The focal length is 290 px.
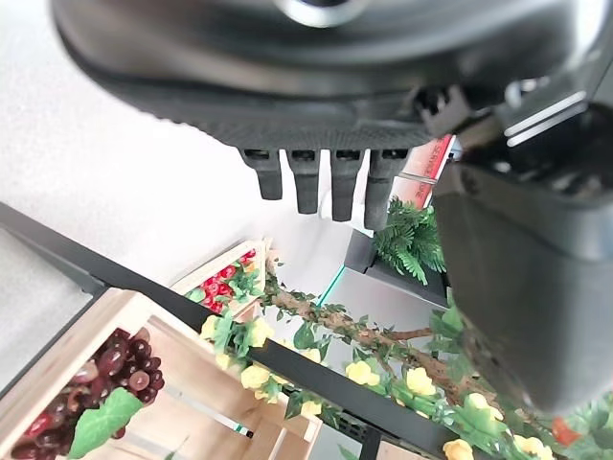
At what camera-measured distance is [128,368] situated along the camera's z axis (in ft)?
1.061

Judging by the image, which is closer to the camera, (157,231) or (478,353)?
(478,353)

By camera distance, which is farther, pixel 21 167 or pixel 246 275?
pixel 246 275

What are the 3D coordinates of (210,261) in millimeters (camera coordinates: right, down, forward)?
(-394, 78, 1036)

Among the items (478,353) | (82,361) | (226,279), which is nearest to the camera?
(478,353)

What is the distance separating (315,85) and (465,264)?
56mm

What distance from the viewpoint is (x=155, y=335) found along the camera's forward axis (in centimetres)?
35.5

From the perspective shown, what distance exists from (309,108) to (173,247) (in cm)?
92.1

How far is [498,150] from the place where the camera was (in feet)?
0.194

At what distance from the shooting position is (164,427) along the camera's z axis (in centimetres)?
41.4

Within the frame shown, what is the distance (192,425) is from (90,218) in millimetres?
479

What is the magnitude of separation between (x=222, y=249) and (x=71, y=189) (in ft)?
1.764

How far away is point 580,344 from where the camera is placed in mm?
62

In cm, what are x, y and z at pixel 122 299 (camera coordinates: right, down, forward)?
(-21.9, 6.6, 32.1)

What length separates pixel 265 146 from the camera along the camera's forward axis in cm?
7.8

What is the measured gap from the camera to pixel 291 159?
13.1 cm

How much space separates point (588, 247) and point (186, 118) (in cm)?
8.0

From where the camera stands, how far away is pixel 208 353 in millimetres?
345

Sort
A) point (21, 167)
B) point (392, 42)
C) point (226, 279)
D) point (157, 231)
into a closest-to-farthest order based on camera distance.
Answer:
point (392, 42)
point (21, 167)
point (157, 231)
point (226, 279)

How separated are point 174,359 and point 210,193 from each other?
0.642 m

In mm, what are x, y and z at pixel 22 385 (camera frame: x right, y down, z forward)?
(-298, 146, 286)

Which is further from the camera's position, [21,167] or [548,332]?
[21,167]

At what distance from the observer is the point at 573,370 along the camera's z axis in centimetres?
6.5
